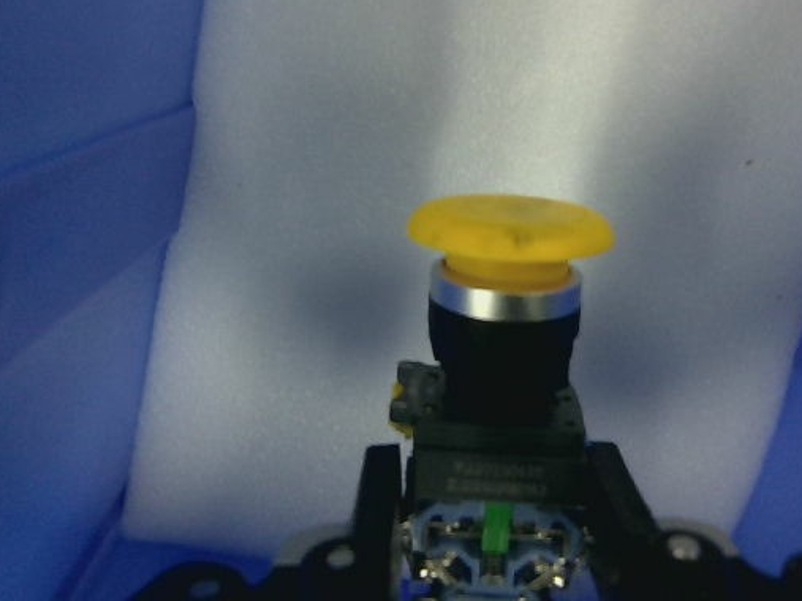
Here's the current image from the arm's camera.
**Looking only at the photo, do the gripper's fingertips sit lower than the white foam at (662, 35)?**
yep

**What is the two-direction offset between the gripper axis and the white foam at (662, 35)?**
4.4 centimetres right and 10.1 centimetres up

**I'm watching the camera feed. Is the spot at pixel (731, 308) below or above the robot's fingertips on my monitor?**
above

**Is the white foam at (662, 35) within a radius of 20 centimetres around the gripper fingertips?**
yep

